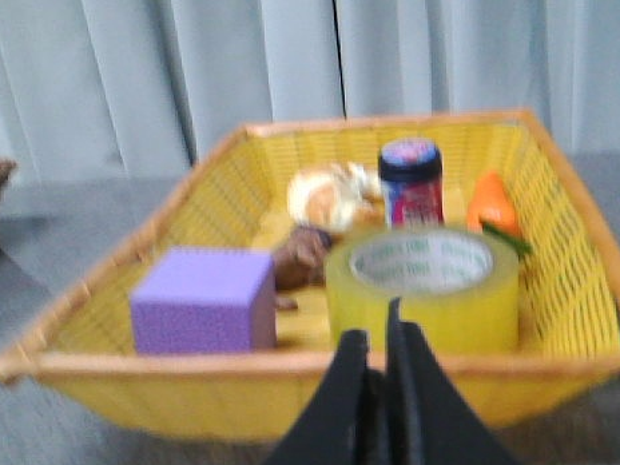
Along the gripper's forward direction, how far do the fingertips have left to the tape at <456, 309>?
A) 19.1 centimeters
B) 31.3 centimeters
A
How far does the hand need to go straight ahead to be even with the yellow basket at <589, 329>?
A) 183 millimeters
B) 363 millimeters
A
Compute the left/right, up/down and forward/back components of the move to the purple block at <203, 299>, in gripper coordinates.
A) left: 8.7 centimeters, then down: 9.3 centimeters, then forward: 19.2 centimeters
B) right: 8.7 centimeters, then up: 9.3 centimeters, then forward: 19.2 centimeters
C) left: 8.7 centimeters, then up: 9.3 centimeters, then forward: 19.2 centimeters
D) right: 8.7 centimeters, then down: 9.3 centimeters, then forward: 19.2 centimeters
A
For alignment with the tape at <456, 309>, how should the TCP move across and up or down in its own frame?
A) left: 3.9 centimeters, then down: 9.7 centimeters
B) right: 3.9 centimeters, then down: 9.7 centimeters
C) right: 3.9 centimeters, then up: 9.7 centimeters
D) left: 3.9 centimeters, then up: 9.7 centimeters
B
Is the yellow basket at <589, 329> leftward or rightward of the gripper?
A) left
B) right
B
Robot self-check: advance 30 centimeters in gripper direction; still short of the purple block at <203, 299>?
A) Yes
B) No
B
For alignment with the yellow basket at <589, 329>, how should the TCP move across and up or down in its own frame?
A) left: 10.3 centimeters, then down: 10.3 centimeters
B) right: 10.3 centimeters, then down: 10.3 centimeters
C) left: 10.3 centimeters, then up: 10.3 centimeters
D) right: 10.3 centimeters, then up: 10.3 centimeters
B
